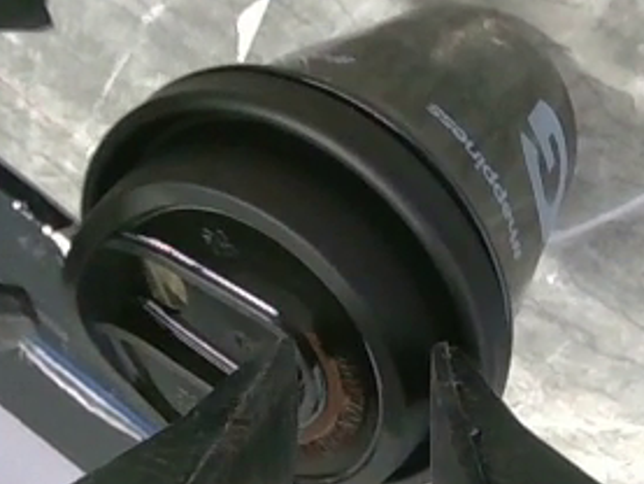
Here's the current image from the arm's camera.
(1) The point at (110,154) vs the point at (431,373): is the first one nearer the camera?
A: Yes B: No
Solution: B
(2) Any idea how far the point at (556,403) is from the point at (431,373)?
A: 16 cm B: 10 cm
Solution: A
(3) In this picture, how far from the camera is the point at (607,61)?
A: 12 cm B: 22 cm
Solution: B
